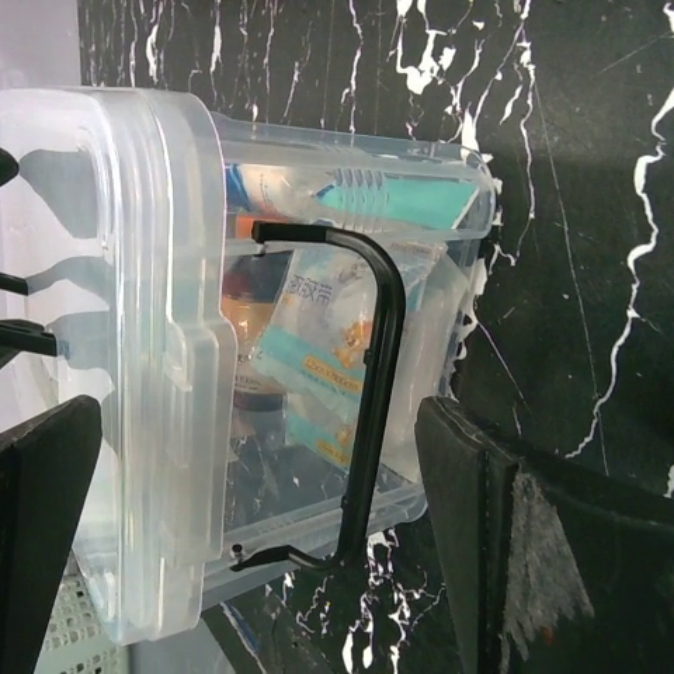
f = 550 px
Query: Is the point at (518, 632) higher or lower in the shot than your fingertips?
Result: In the shot, the point at (518, 632) appears lower than the fingertips.
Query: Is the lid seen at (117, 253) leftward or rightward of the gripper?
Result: Confirmed: left.
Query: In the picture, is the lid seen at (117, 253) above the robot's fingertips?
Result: Yes.
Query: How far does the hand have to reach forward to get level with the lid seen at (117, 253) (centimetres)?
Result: The lid seen at (117, 253) is 1.4 centimetres ahead.
